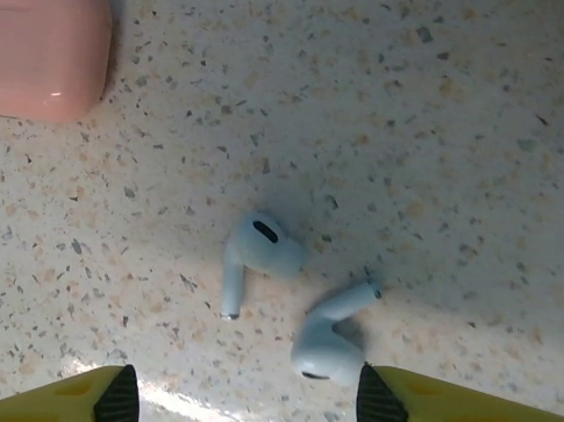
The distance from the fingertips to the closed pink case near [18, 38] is 0.113 metres.
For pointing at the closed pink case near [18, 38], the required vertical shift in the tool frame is up.
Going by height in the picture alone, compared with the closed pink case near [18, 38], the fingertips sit lower.
